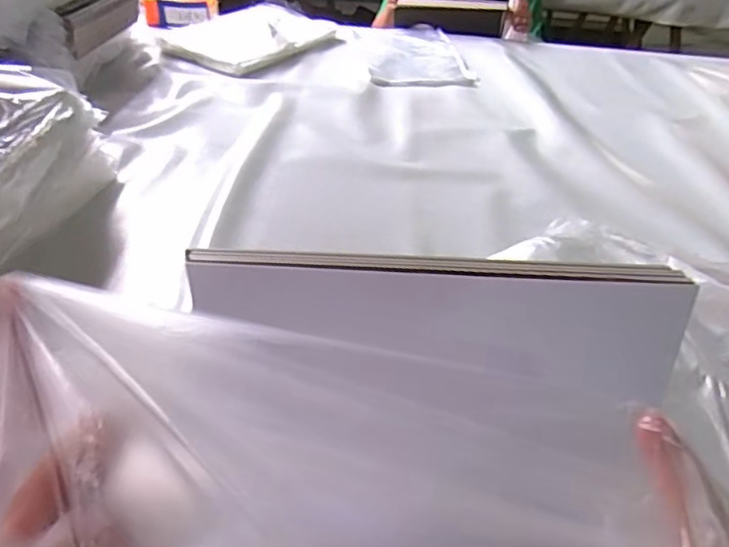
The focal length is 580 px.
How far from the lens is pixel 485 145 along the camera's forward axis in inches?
35.76

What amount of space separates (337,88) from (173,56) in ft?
1.107

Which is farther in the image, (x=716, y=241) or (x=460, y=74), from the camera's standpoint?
(x=460, y=74)

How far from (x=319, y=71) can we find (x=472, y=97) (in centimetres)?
29.4

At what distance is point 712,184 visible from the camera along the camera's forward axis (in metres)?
0.830

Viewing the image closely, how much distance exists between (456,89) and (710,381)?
2.451 feet

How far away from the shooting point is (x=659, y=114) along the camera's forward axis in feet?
3.448

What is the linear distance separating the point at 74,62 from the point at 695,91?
3.693 feet

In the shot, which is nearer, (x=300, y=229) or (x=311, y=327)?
(x=311, y=327)

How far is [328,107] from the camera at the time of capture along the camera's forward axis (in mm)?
974

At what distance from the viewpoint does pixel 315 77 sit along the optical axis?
3.550 feet

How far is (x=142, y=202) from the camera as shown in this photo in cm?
73.3

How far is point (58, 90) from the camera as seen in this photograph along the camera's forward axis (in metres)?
0.657

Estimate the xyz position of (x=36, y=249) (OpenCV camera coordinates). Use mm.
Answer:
(-354, -25, 623)

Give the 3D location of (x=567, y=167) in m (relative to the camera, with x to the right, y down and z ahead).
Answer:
(0.301, -0.157, 0.855)

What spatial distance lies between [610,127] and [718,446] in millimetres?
676

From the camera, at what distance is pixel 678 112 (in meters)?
1.056

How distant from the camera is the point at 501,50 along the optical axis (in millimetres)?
1249

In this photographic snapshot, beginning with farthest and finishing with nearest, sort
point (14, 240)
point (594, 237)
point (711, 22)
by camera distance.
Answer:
point (711, 22), point (594, 237), point (14, 240)

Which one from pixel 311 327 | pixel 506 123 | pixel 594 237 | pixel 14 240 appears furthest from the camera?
pixel 506 123

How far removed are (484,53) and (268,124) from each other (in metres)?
0.564

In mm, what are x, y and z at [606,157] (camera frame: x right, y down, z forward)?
(374, -179, 893)

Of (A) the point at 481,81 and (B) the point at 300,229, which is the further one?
(A) the point at 481,81
